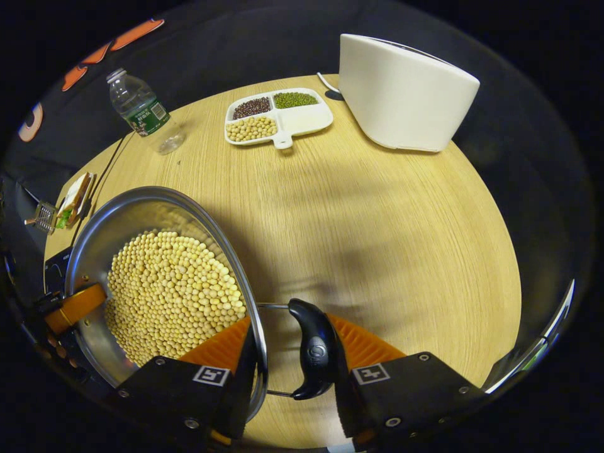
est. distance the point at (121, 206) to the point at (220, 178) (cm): 14.4
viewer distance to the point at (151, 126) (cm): 25.3
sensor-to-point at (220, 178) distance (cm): 26.8
